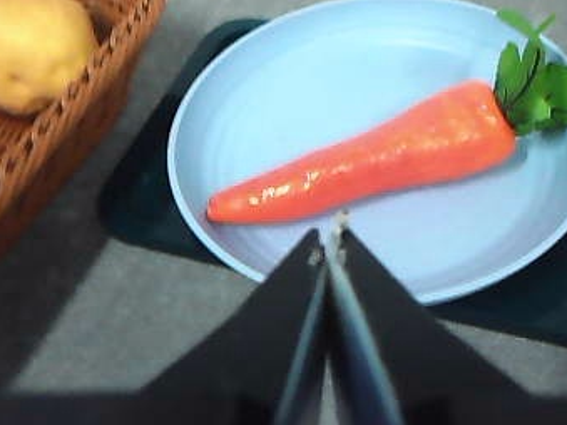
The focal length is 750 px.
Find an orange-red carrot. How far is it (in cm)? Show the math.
Position in the image: (450, 138)
Edge pixels: (260, 222), (502, 112)
Apparent span = sqrt((502 - 260)^2 + (222 - 112)^2) = 266 px
Real span ≈ 11.7 cm
Depth = focal length * real span / apparent span = 750 * 11.7 / 266 = 33.0 cm
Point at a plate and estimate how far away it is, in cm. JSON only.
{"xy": [332, 67], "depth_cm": 40.8}
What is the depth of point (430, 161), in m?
0.327
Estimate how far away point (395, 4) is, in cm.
41.5
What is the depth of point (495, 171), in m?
0.349
